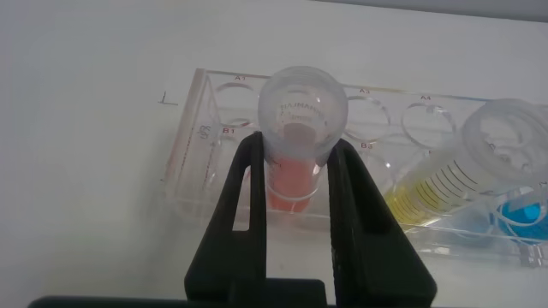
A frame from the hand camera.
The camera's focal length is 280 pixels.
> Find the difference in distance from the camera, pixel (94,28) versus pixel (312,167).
0.174 m farther.
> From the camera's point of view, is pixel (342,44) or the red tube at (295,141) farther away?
Pixel (342,44) is further away.
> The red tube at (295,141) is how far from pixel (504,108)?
It's about 0.080 m.
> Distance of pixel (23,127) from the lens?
Somewhere near 0.235 m.
